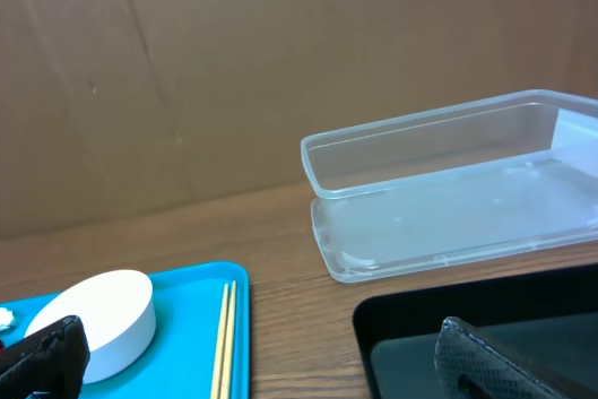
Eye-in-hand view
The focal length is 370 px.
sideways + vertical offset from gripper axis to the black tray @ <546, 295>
right by 0.222 metres, down by 0.113 metres

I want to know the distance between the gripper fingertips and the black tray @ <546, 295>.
0.295 metres

